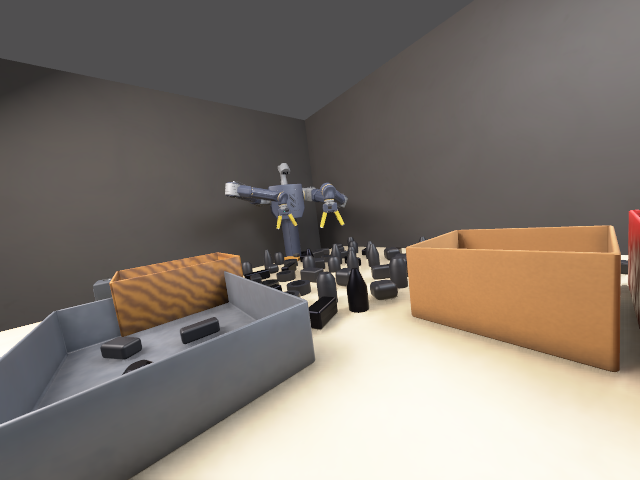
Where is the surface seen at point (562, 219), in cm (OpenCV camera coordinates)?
(129.3, -10.9, 121.3)

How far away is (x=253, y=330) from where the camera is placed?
0.41 m

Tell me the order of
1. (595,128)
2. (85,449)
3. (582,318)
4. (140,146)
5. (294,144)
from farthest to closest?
(294,144) → (140,146) → (595,128) → (582,318) → (85,449)

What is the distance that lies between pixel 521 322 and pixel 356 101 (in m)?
2.18

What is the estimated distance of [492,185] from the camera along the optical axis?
1.42 metres

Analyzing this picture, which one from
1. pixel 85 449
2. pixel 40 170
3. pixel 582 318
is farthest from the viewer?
pixel 40 170

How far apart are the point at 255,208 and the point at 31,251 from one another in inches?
58.97

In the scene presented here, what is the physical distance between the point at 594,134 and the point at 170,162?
2.65 metres

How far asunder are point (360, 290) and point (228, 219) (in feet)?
5.84

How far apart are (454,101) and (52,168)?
264.2 cm

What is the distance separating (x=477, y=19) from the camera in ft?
4.42

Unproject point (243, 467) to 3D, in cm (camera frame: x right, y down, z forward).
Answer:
(-10.1, 29.9, 30.0)

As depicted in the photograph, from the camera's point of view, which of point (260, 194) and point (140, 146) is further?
point (140, 146)

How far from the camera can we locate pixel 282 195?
1689mm

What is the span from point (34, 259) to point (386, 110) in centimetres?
265.1

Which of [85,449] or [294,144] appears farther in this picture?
[294,144]

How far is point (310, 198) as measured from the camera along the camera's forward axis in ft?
6.96

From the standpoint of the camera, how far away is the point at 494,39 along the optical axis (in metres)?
1.30

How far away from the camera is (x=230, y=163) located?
84.91 inches

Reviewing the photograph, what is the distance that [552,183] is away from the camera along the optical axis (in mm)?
1220

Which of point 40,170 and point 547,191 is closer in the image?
point 547,191

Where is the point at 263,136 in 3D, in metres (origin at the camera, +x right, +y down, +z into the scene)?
(-0.588, -1.076, 2.367)

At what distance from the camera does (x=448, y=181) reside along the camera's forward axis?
1.61 metres
